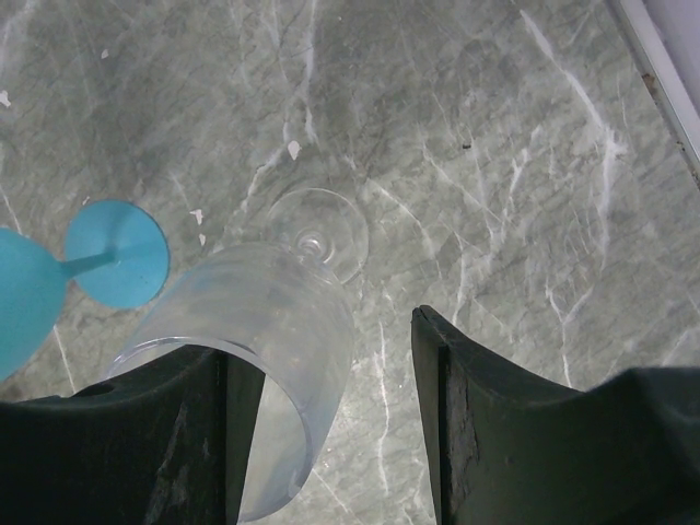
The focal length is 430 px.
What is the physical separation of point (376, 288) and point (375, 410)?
89 millimetres

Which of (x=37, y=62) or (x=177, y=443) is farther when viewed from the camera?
(x=37, y=62)

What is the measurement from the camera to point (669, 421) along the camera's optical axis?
3.3cm

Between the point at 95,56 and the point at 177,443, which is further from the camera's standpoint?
the point at 95,56

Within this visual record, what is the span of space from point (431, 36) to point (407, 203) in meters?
0.10

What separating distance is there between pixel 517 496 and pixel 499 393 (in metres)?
0.02

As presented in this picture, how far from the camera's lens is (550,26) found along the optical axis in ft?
0.81

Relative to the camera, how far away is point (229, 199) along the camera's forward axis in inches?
11.02

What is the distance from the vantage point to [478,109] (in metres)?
0.26

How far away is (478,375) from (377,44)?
0.754ft

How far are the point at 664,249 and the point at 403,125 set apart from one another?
18.0 cm

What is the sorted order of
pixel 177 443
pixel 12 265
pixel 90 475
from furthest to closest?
pixel 12 265
pixel 177 443
pixel 90 475

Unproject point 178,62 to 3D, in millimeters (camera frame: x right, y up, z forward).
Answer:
(-112, 122, 266)

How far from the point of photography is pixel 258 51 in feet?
0.86

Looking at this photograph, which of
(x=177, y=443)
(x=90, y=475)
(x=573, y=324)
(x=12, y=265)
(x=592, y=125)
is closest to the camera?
(x=90, y=475)

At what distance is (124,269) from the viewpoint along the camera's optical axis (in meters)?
0.29

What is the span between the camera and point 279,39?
25.9cm

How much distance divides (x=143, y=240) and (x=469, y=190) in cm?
21.6

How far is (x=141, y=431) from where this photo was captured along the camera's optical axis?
2.52 inches

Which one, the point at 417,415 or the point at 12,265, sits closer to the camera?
the point at 12,265

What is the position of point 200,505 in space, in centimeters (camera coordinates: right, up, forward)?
(-3.3, -5.2, 8.9)

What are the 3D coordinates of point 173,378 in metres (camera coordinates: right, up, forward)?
(-0.034, -0.022, 0.079)

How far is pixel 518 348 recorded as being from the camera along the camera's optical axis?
0.28 m
